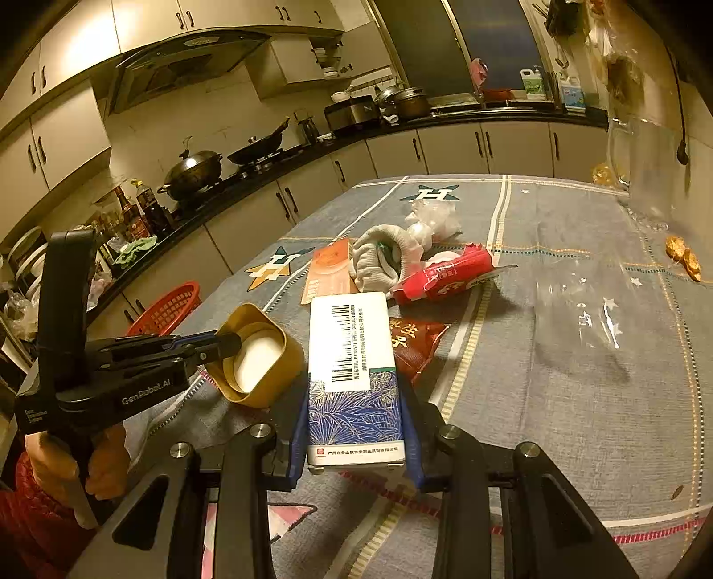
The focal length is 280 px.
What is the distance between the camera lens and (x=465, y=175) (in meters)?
0.454

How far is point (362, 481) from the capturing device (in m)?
0.129

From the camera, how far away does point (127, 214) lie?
74.6 cm

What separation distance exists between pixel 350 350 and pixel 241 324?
12.9 centimetres

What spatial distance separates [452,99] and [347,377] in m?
2.116

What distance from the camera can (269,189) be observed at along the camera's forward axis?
41.65 inches

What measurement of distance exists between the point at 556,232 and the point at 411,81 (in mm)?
2045

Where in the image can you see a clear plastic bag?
(579, 320)

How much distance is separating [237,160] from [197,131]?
13.86 inches

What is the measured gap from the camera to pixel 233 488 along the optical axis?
0.165 ft

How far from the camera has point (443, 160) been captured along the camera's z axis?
1310 millimetres

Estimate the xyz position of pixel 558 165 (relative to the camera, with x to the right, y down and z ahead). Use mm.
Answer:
(1024, -700, 923)

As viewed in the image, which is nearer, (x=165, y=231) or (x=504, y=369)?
(x=504, y=369)

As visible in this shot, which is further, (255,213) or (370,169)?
(370,169)

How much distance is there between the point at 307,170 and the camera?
1.200 meters

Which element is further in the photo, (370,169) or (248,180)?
(370,169)

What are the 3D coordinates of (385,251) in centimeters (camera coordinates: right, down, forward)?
(2.8, -4.6, 22.3)

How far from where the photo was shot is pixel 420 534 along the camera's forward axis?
0.316ft
